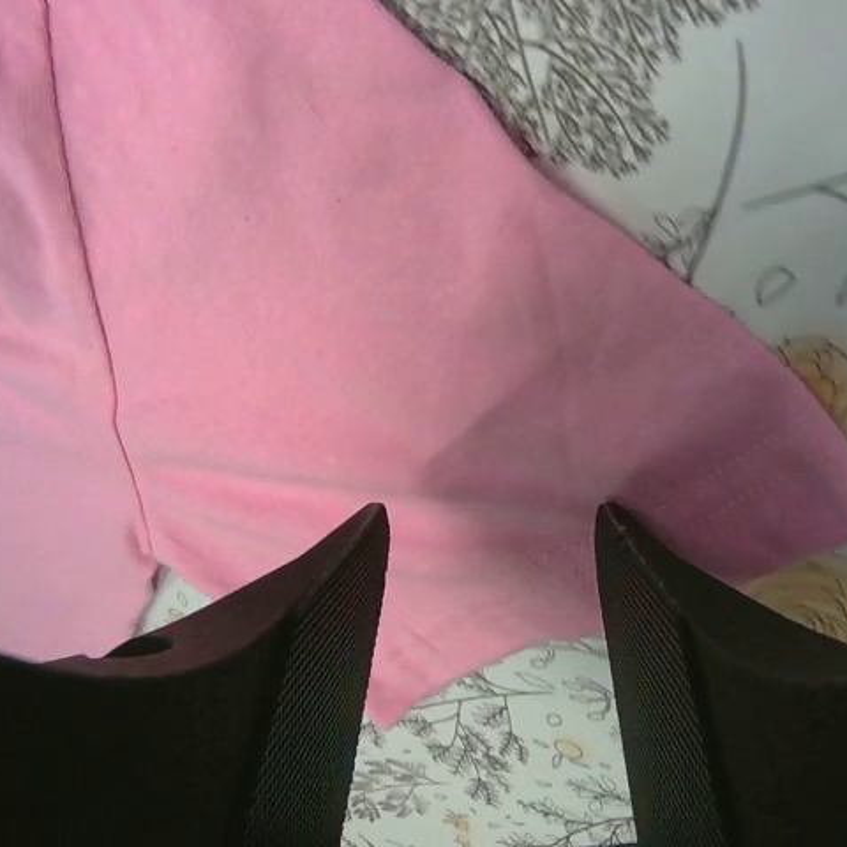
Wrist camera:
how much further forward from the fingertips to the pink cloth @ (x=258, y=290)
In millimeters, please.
45 mm
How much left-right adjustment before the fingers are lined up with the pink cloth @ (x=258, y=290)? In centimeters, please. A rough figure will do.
Left 5 cm
